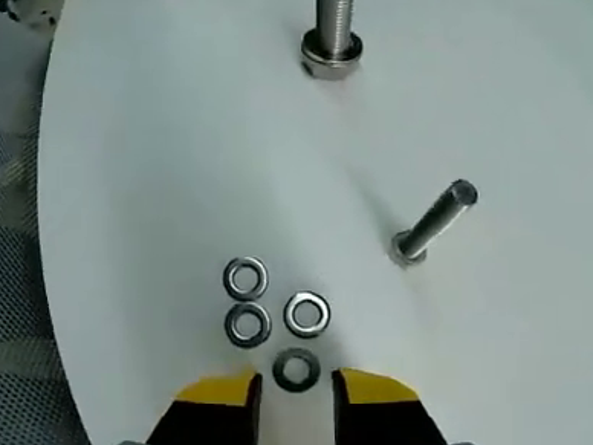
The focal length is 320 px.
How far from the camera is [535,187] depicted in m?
0.15

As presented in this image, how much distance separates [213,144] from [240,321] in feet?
0.30

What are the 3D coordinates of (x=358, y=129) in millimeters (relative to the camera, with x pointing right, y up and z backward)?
(33, 49, -164)

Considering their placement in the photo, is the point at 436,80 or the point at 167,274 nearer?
the point at 167,274

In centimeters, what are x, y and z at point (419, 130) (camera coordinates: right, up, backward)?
(6.7, 5.0, -16.3)

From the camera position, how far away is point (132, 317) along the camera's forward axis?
0.427 feet

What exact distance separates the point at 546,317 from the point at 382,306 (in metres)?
0.09

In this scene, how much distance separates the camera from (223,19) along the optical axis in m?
0.20

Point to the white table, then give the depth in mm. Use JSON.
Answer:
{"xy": [538, 95], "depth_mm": 180}

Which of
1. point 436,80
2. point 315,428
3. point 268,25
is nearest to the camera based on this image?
point 315,428

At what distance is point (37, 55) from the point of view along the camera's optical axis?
222 millimetres

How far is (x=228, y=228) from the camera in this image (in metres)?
0.14

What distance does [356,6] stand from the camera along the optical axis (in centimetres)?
20.9

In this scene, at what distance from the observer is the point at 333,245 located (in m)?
0.14

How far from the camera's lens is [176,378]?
121 mm

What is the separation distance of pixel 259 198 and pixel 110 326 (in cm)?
9.4

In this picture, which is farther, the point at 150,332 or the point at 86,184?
the point at 86,184

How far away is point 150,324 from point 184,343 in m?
0.02
